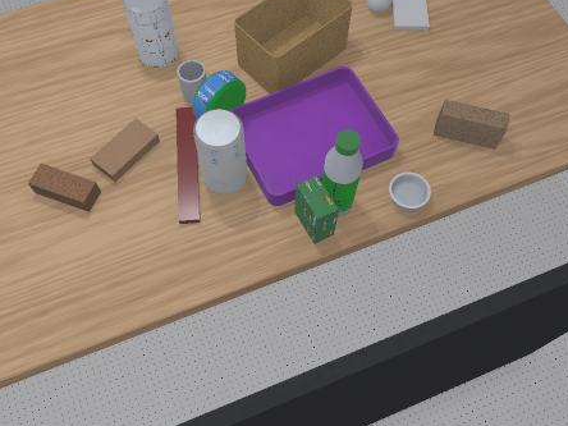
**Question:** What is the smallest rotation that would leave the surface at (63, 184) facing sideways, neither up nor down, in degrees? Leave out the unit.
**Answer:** 90

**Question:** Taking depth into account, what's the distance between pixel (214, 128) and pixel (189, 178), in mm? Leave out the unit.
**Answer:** 121

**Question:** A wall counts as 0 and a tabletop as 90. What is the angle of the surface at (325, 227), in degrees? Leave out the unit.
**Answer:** 0

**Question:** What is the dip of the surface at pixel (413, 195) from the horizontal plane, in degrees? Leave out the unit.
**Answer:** 1

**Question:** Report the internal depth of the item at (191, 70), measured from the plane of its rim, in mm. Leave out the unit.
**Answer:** 46

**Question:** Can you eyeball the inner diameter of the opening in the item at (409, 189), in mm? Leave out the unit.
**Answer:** 53

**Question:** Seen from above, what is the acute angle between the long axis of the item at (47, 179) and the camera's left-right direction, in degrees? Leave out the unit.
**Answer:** 20

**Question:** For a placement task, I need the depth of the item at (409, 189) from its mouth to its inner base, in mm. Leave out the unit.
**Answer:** 14

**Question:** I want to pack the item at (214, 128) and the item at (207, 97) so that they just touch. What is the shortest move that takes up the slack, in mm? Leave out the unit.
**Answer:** 40

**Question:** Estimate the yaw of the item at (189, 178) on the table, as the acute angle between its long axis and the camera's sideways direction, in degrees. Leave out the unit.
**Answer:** 85

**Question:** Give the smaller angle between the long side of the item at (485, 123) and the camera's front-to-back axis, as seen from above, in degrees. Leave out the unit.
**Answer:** 76

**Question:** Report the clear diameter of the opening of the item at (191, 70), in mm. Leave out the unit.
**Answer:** 37

